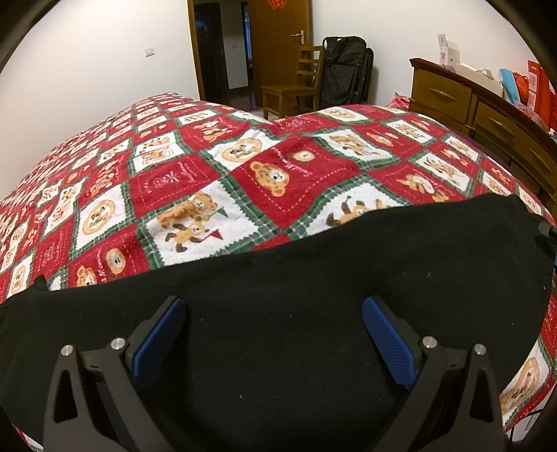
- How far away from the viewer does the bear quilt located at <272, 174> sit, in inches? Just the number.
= 7.2
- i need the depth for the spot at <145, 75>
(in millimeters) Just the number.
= 1315
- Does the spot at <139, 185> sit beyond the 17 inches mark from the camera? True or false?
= False.
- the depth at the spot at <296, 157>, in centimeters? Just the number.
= 19.1
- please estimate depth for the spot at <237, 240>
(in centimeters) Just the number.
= 14.5
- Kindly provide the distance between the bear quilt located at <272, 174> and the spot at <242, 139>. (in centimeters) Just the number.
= 10.8
